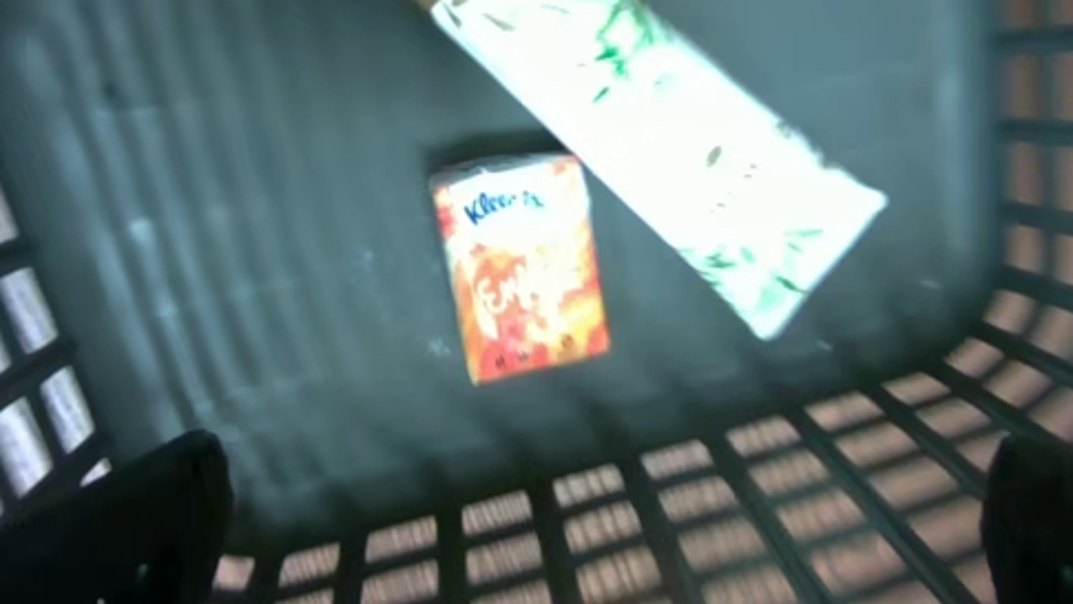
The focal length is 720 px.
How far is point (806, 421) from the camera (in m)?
0.29
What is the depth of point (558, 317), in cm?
26.2
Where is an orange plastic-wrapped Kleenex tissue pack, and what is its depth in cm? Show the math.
Pixel: (512, 200)
Opposite edges: (503, 159), (545, 367)
Apparent size = √((545 - 503)² + (367 - 159)²) = 212 px
Actual size ≈ 7.7 cm
Depth = focal length × actual size / apparent size = 720 × 7.7 / 212 = 26.2 cm
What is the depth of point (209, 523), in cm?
9.0
